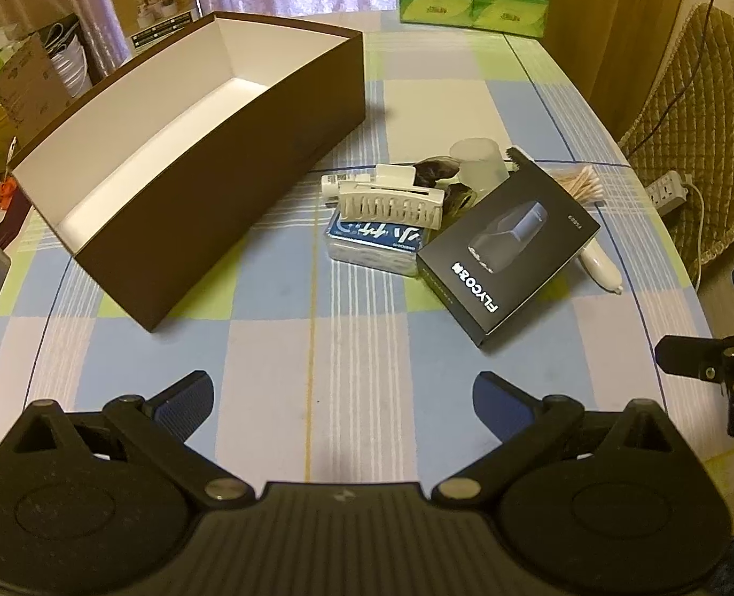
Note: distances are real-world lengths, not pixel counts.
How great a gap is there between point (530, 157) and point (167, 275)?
1.303ft

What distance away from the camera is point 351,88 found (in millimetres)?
384

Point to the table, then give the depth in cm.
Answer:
[294, 365], 29.8 cm

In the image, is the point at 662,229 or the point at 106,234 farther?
the point at 662,229

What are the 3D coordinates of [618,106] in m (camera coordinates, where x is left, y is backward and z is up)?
(-0.694, -0.830, 0.506)

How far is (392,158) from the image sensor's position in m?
0.412

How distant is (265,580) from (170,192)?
278 mm

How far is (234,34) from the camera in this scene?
43.2cm

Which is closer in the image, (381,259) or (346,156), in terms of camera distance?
(381,259)

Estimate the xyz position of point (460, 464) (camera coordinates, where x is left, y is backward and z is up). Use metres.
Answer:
(-0.065, -0.255, -0.116)

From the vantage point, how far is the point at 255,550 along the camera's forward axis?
4.6 cm

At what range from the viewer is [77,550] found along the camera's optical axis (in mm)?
37

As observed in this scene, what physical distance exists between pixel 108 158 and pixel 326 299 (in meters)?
0.350

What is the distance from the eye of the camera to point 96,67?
1185mm

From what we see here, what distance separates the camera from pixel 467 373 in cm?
29.0

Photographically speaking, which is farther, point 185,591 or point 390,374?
point 390,374

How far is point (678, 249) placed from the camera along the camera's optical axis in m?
0.708

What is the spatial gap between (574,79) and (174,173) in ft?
3.122
